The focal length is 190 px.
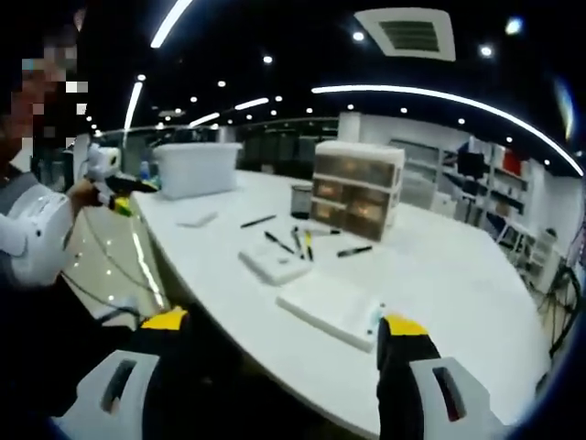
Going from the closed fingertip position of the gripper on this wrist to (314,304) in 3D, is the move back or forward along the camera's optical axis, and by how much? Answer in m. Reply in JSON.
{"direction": "forward", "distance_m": 0.111}

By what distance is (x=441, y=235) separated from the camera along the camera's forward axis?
0.565 m

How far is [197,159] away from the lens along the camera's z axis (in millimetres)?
746

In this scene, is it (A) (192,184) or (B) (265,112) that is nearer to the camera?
(A) (192,184)

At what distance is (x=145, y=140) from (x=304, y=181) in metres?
5.845

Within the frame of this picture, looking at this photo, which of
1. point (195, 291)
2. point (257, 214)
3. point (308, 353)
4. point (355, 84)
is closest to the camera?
point (308, 353)

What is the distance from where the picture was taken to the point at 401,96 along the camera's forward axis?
10.468 ft

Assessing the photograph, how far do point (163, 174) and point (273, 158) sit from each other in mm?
5109

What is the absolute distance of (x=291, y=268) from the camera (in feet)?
1.061

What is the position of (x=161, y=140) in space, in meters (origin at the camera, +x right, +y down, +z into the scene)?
(-3.966, -2.711, 4.720)

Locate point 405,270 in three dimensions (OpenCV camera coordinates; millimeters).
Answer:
(244, 91, 344)

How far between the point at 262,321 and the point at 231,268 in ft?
0.442

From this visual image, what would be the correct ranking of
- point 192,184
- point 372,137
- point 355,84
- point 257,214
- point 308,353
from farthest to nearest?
point 372,137
point 355,84
point 192,184
point 257,214
point 308,353

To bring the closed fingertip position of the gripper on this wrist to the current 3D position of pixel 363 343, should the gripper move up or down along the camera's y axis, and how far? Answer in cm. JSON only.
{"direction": "down", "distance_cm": 7.7}

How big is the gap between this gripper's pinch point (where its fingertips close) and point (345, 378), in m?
0.112

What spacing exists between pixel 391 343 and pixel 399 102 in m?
5.379

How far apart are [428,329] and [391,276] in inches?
5.57

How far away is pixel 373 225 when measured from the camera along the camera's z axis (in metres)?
0.455

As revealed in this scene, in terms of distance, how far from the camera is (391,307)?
0.248 m

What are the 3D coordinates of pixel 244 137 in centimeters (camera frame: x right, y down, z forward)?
(-135.0, -277.0, 543.0)

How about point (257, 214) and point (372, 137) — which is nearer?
point (257, 214)

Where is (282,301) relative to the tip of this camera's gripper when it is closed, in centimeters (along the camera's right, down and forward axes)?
(-1.9, 4.4, 12.1)

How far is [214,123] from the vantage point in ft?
17.102

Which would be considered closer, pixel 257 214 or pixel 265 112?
pixel 257 214

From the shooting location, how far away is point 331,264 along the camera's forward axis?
0.365 meters

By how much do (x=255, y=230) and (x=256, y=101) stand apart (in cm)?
527.9

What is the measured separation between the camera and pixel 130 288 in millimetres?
1195
